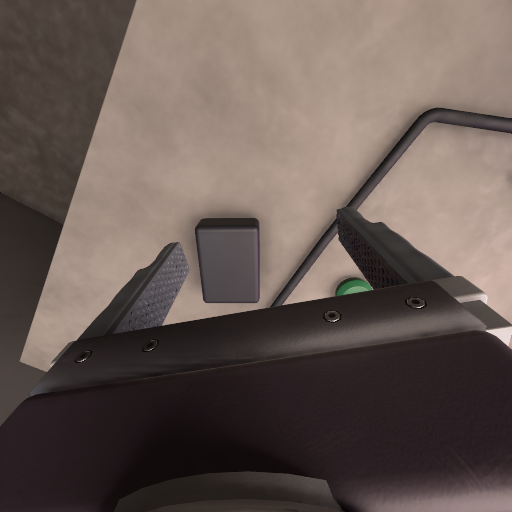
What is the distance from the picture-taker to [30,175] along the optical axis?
1.073 meters

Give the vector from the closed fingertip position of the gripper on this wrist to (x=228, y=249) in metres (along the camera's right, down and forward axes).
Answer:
(-0.041, 0.001, 0.179)

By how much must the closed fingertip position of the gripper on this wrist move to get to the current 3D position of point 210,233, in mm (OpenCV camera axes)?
(-64, -20, 169)

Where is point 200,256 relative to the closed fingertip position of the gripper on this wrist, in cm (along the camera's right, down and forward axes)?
(-8.1, 1.1, 18.5)

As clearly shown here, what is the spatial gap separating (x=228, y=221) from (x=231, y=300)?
12.3 centimetres

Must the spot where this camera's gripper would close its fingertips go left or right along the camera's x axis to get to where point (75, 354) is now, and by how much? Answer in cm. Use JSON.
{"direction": "left", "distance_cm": 5.5}

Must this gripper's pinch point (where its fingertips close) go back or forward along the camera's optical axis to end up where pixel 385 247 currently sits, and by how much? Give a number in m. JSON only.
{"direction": "back", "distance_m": 0.072}

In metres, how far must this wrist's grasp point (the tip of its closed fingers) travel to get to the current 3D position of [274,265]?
0.243

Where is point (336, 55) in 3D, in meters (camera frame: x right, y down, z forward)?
(0.094, -0.234, 0.303)

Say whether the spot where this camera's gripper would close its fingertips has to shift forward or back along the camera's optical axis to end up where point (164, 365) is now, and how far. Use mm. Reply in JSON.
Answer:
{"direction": "back", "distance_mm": 121}

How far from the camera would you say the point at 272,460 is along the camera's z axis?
0.133ft

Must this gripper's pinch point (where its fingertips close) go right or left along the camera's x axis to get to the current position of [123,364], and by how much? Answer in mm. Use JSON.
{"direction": "left", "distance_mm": 37}

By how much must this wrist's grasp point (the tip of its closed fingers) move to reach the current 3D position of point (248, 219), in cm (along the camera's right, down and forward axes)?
(-1.3, -4.2, 19.1)

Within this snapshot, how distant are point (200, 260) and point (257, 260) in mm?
82

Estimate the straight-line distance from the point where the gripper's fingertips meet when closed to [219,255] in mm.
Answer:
191

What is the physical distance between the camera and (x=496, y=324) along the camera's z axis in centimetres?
6.7

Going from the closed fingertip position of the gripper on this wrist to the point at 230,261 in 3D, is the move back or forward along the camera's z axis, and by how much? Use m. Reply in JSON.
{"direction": "forward", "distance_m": 0.187}

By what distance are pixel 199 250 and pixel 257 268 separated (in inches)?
3.42

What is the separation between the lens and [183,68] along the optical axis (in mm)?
311

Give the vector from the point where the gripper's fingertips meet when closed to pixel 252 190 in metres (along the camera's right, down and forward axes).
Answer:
(-0.007, -0.083, 0.187)
